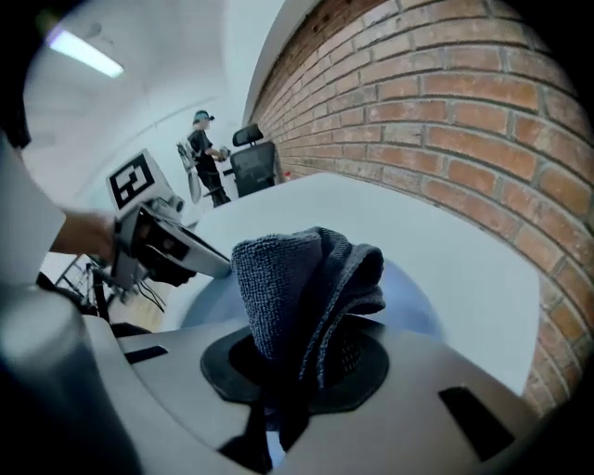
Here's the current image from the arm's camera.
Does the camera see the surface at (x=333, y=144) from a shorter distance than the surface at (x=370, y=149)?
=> no
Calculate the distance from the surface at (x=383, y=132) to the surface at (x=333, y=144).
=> ~24.3 centimeters
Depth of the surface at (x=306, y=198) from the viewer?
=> ~41.4 centimeters
